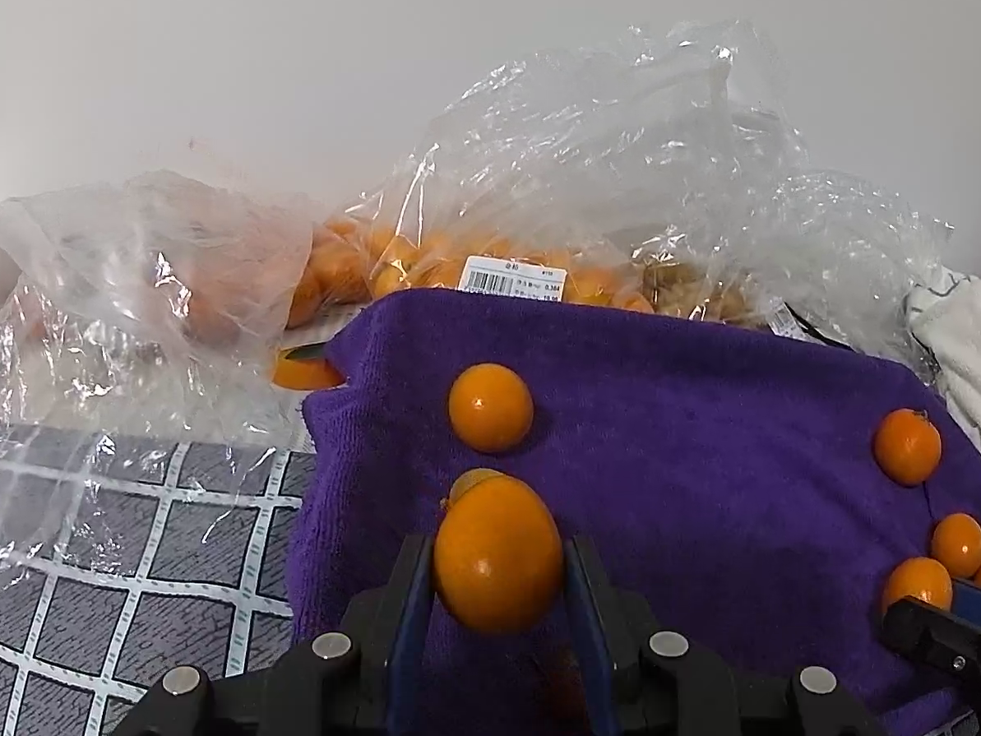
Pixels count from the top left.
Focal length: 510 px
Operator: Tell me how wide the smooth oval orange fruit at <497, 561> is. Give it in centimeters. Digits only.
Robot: 2.9
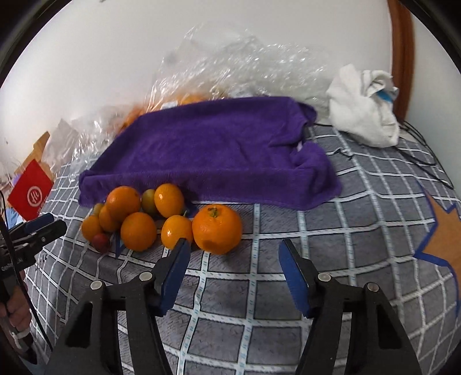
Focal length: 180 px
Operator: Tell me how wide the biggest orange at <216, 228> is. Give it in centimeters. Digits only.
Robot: 4.1
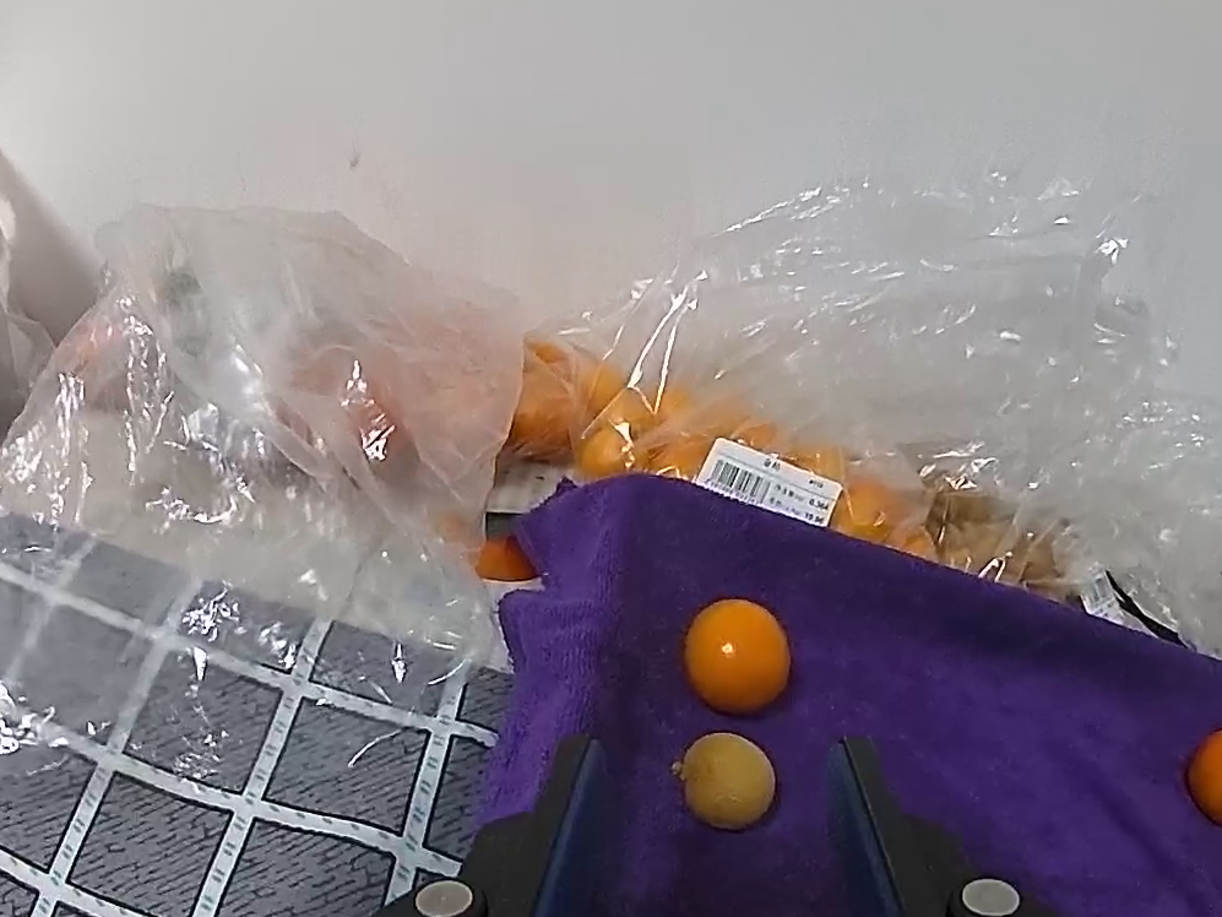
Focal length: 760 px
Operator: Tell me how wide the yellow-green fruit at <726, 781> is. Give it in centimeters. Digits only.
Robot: 2.7
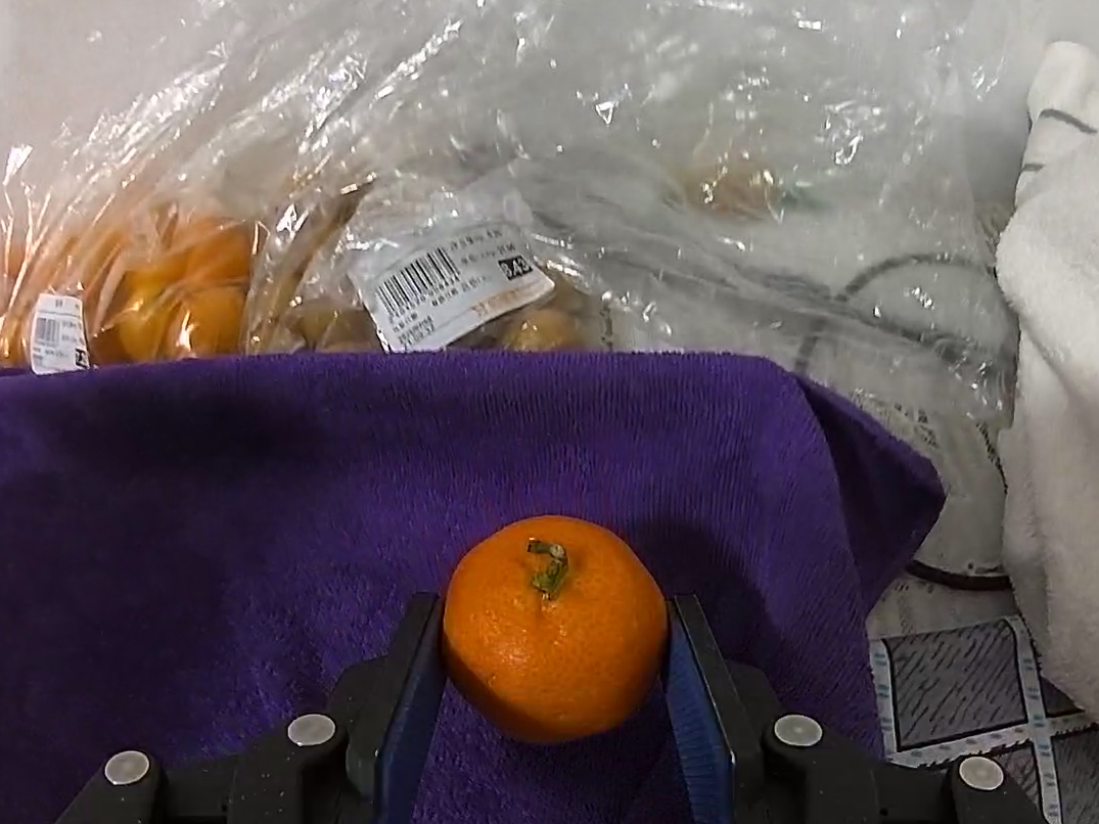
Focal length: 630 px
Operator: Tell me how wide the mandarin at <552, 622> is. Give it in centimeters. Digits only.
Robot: 3.9
